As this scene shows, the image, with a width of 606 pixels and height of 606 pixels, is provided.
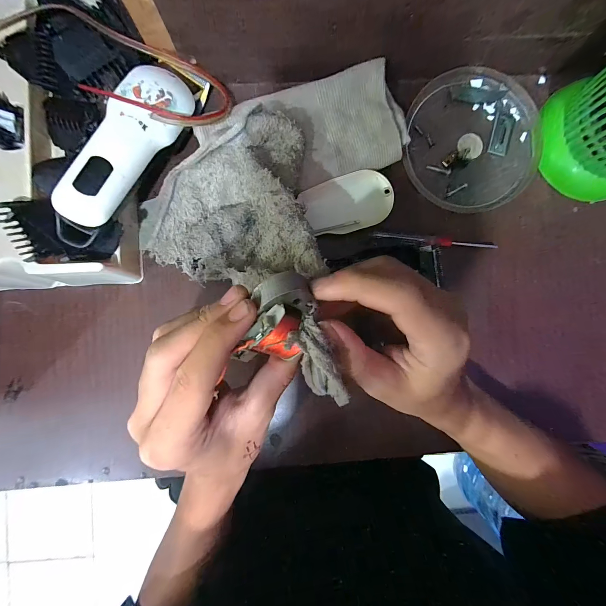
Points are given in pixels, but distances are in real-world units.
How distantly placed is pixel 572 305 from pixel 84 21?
20.11 inches

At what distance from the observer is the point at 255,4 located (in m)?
0.226

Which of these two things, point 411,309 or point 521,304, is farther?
point 521,304

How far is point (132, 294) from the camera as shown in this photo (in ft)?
0.876

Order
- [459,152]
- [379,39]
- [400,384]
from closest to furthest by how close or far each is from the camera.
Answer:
[400,384], [379,39], [459,152]

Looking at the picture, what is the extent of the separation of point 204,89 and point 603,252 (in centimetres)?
41.9

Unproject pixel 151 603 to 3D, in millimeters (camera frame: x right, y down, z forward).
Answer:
(-124, 245, 229)

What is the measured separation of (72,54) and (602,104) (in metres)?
0.427

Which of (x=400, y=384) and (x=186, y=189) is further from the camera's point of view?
(x=186, y=189)

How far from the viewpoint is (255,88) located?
277mm

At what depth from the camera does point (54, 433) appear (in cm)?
26.3

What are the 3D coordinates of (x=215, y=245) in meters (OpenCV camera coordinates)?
(-0.073, -0.048, 0.234)

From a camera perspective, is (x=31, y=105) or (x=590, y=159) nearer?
(x=31, y=105)

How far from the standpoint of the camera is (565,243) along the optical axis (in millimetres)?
282

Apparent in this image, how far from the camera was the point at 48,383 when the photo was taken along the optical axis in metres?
0.261

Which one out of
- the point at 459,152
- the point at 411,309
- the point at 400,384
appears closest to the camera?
the point at 411,309

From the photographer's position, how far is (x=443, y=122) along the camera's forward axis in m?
0.279

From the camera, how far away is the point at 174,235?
0.247m

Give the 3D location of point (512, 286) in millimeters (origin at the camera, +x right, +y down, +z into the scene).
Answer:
(212, -17, 285)

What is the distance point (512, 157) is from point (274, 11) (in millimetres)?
257

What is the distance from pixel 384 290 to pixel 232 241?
161 millimetres

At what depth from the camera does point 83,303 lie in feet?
0.863
